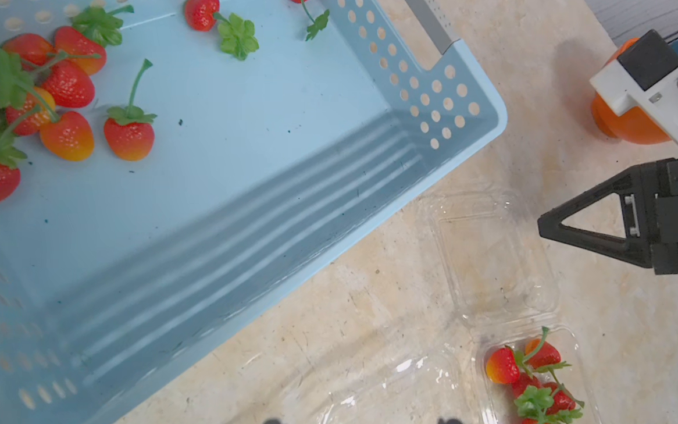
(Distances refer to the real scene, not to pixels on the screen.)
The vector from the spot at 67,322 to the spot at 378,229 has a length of 19 centimetres.
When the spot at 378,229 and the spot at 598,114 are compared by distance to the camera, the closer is the spot at 378,229.
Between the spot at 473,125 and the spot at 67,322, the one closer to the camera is the spot at 67,322.
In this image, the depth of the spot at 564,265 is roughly 35 centimetres.
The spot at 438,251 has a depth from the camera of 30 centimetres.
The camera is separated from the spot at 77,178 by 22 centimetres.
